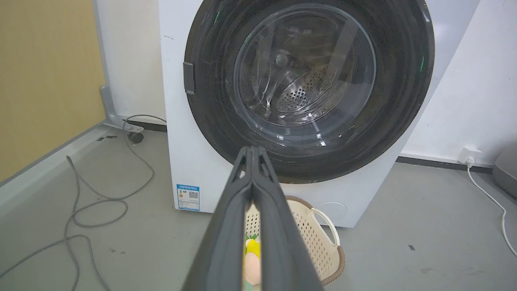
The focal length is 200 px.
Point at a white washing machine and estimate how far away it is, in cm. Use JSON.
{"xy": [307, 76], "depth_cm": 48.1}
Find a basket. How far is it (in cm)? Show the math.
Pixel: (325, 249)
Edge pixels: (305, 201), (337, 277)
Size in pixels = √((337 - 305)² + (277 - 201)²) = 82 px
True size ≈ 21.0 cm
Depth = focal length · true size / size in pixels = 200 · 21.0 / 82 = 51.2 cm
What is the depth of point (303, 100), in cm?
51.1
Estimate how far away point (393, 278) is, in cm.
57.6
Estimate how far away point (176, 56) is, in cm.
41.1
